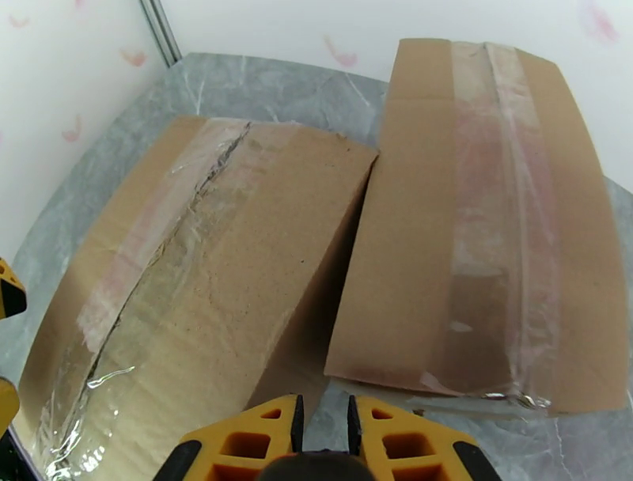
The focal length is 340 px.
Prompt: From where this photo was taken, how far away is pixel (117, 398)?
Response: 10.2cm

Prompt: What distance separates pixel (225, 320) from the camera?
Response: 11.7cm

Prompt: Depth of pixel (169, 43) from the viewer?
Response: 54.9cm

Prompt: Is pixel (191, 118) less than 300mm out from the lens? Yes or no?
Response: yes

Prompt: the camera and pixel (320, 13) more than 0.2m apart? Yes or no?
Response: yes

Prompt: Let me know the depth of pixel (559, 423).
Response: 20.5cm

